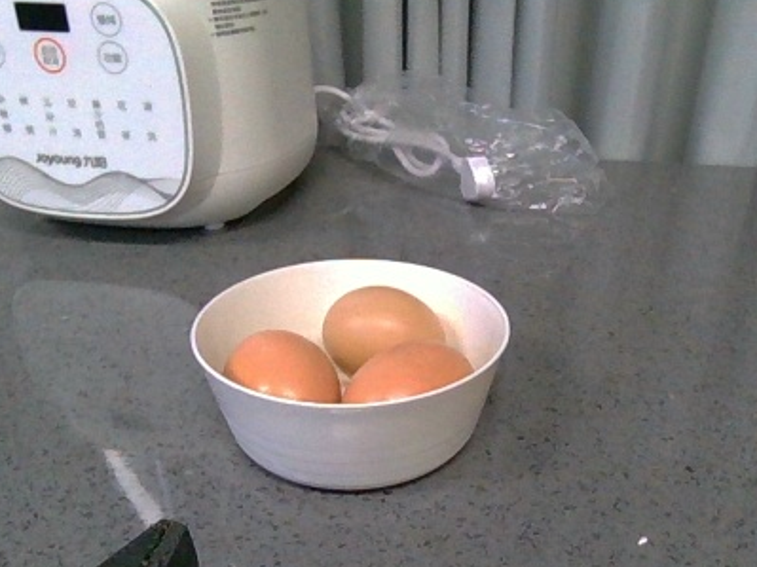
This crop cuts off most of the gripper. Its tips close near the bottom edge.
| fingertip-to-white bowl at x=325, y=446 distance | 155 millimeters |
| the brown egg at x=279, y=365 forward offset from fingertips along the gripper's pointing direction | 159 millimeters |
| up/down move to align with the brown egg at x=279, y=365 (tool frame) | 62 millimeters down |
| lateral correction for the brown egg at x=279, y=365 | Left |
